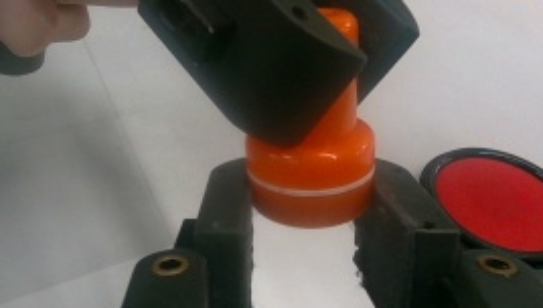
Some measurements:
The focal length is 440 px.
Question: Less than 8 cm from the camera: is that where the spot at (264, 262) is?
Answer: No

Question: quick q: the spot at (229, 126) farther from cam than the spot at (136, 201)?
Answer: Yes

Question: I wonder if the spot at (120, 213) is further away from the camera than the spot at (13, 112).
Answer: No

